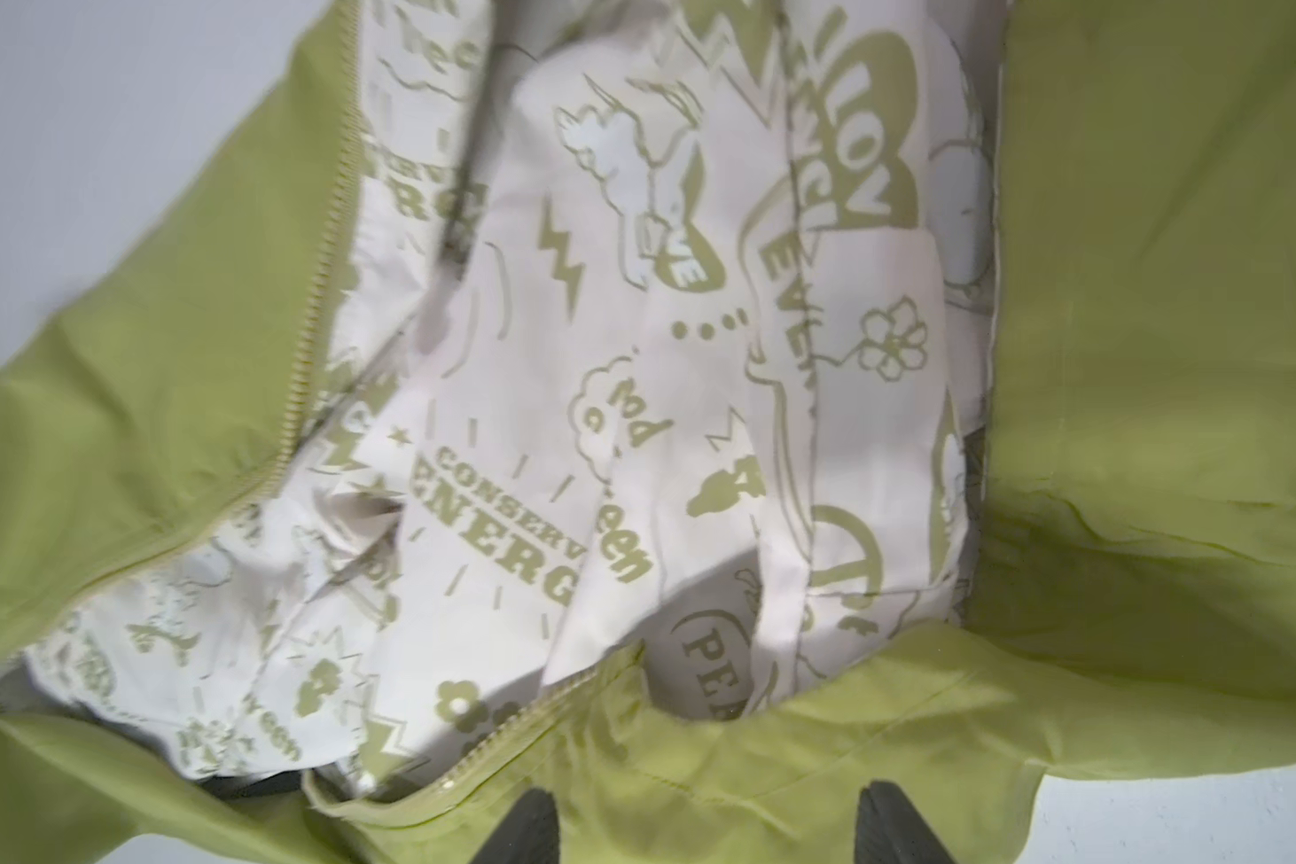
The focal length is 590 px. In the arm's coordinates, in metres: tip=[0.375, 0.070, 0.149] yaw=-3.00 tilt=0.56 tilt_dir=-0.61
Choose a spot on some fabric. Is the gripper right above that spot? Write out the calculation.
Fabric: pixel (1225, 599)
Spot straight below the gripper: (740, 701)
Error right in the picture ≈ 0.104 m
Error up in the picture ≈ 0.016 m
Picture right, in the arm's axes = (cos(yaw), sin(yaw)) = (cos(-3.00), sin(-3.00)) = (-0.990, -0.141)
Picture up, in the arm's axes = (-sin(yaw), cos(yaw)) = (0.141, -0.990)
Move = error right × picture right + error up × picture up = 0.104 × (-0.990, -0.141) + 0.016 × (0.141, -0.990) = (-0.101, -0.031) m
Target = tip + move = (0.375, 0.070) + (-0.101, -0.031) = (0.274, 0.039) m
Length of the move = √((-0.101)² + (-0.031)²) = 0.106 m
Lined up (within 0.02 m)? 0.106 ≥ 0.02, so no
